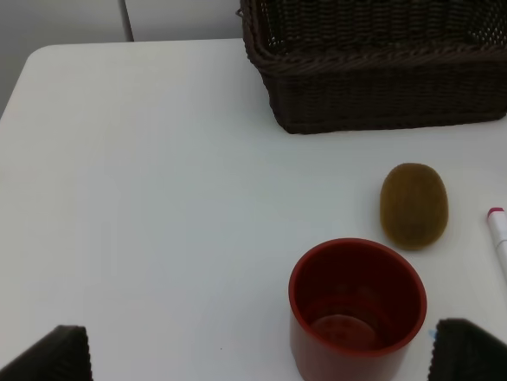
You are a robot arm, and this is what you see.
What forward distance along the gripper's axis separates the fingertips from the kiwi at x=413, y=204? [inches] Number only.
12.0

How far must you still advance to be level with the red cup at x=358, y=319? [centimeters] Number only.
23.2

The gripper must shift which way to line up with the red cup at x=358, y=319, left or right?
right

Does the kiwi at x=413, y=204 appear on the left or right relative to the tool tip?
right

